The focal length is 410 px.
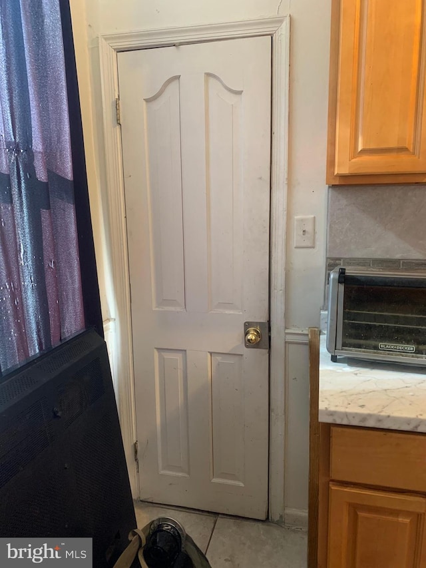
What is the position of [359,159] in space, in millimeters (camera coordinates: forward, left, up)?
(1235, -436, 371)

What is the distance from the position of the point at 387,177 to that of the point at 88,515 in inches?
51.4

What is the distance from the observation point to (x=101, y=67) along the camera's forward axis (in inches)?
65.9

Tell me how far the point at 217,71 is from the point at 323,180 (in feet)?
1.90

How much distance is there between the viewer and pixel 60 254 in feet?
4.49

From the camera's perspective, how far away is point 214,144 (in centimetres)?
164

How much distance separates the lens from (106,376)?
4.40 feet

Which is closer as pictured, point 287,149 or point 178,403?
point 287,149

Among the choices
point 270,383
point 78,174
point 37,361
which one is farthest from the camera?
point 270,383

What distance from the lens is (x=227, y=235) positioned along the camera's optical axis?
1688 mm

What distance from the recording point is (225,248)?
5.57 ft

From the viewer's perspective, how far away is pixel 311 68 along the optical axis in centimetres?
151

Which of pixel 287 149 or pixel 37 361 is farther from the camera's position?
pixel 287 149

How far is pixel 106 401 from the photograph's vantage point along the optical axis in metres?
1.33

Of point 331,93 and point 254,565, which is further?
point 254,565

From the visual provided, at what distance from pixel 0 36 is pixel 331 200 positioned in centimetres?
115

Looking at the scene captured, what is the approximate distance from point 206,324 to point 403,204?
2.93ft

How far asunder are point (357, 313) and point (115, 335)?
1077 mm

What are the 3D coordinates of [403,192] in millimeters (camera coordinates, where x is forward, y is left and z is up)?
(1483, -683, 326)

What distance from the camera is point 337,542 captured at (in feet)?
3.63

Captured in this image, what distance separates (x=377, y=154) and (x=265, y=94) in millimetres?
550

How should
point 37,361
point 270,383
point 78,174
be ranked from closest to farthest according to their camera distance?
point 37,361 → point 78,174 → point 270,383

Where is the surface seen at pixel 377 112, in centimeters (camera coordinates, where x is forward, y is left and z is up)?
(120, -47, 50)
